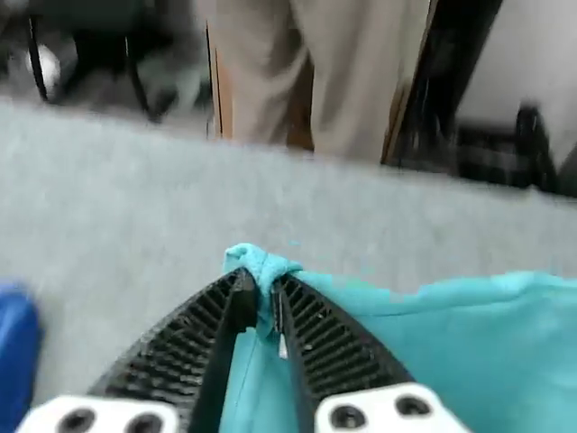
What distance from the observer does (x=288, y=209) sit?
391 mm

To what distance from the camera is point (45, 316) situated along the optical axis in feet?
1.06

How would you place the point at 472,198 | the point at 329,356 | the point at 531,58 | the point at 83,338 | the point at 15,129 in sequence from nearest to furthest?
the point at 329,356 < the point at 83,338 < the point at 472,198 < the point at 15,129 < the point at 531,58

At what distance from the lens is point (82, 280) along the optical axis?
34.6 cm

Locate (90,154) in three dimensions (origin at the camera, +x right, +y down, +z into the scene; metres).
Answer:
(-0.214, -0.065, 0.473)

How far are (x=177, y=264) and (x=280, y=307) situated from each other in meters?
0.25

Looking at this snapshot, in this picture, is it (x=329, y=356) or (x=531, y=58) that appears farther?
(x=531, y=58)

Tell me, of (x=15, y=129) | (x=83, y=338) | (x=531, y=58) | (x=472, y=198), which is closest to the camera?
(x=83, y=338)

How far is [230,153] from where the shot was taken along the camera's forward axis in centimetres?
45.8

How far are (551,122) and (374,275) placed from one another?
1.06m

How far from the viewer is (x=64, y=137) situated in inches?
19.78

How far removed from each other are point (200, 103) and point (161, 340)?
161.5cm

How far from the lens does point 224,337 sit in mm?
105

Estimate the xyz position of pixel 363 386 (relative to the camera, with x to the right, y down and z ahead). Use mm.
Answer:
(17, 35, 83)

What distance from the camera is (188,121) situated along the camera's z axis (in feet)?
5.04

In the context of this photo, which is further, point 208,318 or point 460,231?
point 460,231

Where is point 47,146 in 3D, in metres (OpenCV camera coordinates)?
(-0.274, -0.077, 0.492)

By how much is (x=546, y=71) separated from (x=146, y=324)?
3.956 ft

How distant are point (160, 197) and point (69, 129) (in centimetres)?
19.4

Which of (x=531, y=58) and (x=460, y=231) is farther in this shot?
(x=531, y=58)

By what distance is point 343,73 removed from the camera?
1.923 feet

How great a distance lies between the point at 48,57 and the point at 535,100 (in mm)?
1751

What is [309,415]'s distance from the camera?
78 mm
